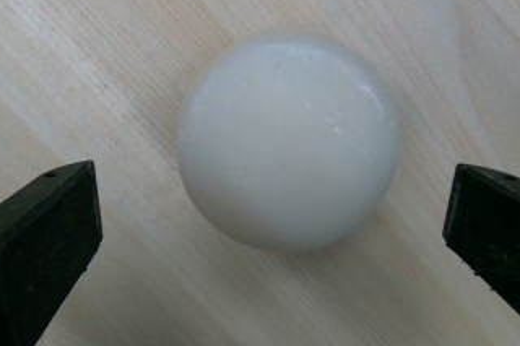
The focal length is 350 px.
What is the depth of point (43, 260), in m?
0.068
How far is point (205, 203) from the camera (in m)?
0.102
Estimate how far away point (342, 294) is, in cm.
14.7
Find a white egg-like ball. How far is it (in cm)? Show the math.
Location: (290, 122)
Endpoints: (177, 141), (398, 141)
Span in the image = 398 - 177 = 221 px
Real span ~ 6.3 cm
Depth = focal length * real span / span in the image = 350 * 6.3 / 221 = 10.0 cm
